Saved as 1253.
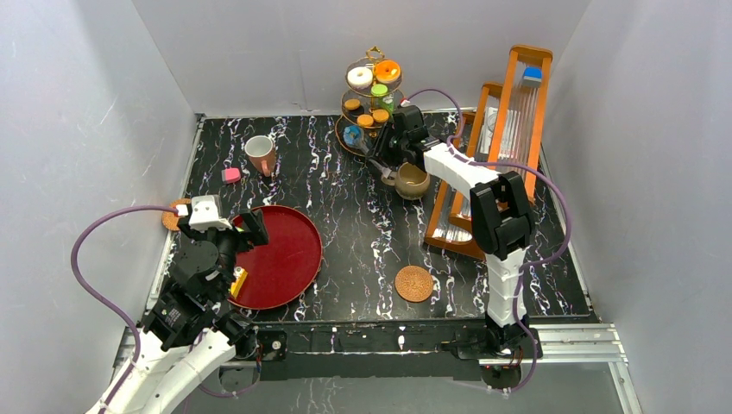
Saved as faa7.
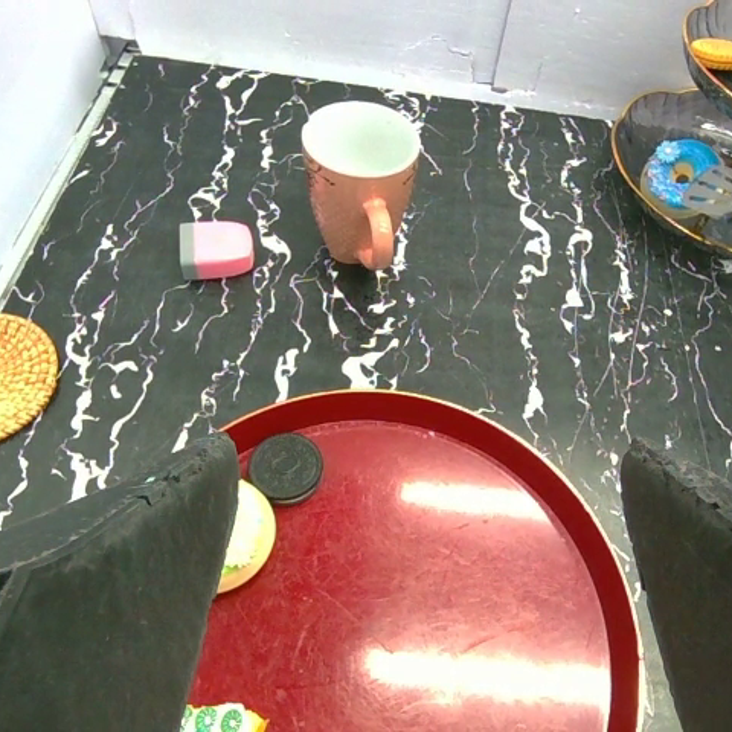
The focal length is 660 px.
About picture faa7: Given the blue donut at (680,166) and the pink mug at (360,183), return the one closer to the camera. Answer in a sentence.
The pink mug is closer.
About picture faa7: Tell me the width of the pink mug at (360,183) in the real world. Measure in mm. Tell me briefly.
Looks like 73 mm.
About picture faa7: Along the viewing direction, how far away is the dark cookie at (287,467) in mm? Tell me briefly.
Estimated at 407 mm.
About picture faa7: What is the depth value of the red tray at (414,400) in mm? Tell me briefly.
Estimated at 434 mm.
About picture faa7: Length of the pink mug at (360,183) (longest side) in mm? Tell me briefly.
About 116 mm, I think.
